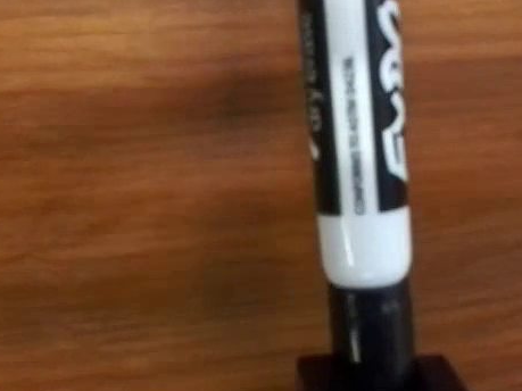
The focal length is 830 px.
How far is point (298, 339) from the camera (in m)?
0.206
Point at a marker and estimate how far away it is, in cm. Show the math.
Location: (369, 175)
Endpoints: (313, 164), (405, 158)
Size in pixels = sqrt((405 - 313)^2 + (164 - 158)^2) = 92 px
Physical size: about 1.6 cm
Distance from the camera = focal length * physical size / size in pixels = 830 * 1.6 / 92 = 14.4 cm
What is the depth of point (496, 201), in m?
0.193
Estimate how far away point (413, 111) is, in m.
0.187
